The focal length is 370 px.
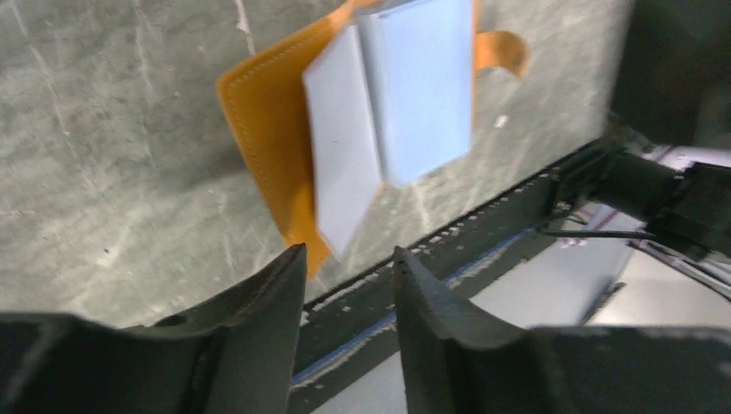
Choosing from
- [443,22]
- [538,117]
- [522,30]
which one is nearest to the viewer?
[443,22]

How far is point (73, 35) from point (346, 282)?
0.197 m

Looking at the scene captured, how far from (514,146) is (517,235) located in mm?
116

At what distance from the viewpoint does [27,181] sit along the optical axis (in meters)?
0.129

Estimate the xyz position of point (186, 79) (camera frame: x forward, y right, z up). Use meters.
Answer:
(0.143, -0.069, 0.050)

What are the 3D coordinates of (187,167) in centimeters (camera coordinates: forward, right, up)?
(16.0, -7.6, 1.8)

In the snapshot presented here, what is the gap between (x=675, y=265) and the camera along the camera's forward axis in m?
0.648

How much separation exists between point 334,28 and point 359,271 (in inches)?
6.46

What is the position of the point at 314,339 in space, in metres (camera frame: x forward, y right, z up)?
(0.271, -0.037, -0.095)

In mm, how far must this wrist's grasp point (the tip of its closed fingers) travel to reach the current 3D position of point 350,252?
100

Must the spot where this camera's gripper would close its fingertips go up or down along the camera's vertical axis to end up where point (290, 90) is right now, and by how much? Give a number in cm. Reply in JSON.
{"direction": "up", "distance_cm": 6.2}

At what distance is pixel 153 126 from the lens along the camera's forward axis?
0.144m

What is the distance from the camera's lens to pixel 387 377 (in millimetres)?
366

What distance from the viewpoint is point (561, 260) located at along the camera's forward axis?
51.5 centimetres

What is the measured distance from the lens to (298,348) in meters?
0.266

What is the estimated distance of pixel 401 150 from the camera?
20.1cm

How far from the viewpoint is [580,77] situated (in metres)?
0.311

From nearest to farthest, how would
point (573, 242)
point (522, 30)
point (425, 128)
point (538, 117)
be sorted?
point (425, 128)
point (522, 30)
point (538, 117)
point (573, 242)

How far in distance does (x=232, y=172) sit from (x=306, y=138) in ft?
0.148

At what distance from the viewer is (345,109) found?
168 mm

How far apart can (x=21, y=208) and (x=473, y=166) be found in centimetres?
25.7

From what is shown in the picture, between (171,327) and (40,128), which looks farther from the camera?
(40,128)

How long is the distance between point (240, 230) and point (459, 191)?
0.171 meters

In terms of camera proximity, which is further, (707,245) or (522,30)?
(707,245)

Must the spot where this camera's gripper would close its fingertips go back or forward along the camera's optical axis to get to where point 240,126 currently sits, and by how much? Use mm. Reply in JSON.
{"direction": "back", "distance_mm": 23}

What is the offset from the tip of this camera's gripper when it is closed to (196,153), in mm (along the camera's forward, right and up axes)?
(10, -66, 42)

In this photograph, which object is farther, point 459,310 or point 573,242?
point 573,242
